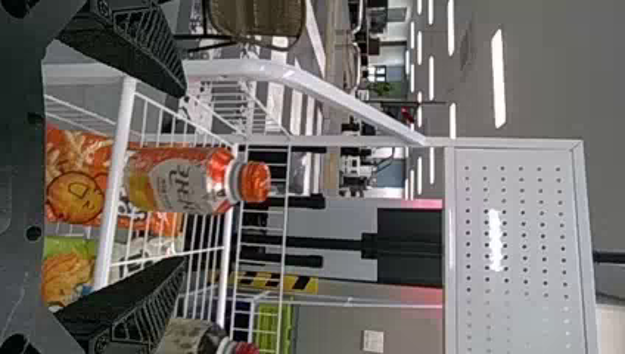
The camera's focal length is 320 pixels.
Locate an orange bottle with one point. If something is missing from the image, reply "missing".
Answer:
(180, 180)
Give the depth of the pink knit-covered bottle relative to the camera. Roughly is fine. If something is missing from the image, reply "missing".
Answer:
missing
